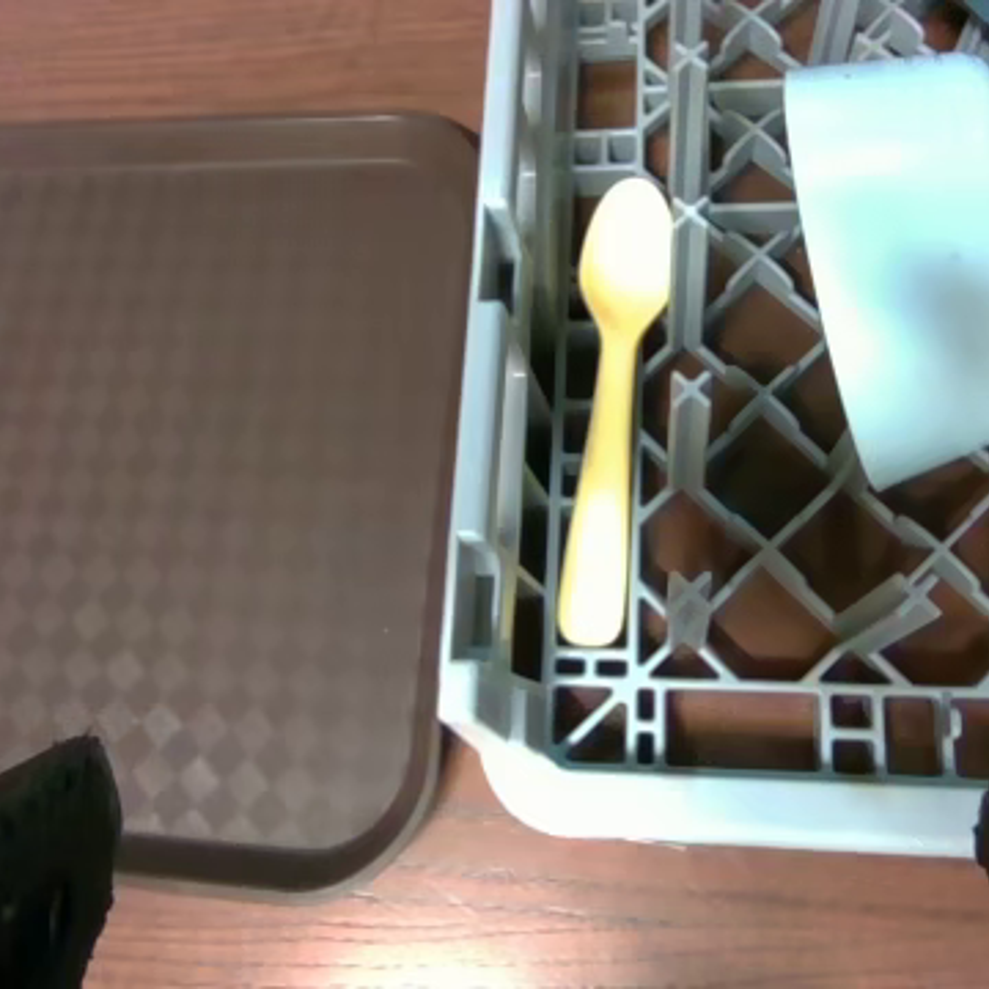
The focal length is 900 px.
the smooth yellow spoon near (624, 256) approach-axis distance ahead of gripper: 23.3 cm
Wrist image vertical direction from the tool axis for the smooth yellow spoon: up
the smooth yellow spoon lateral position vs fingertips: 2.6 cm to the right
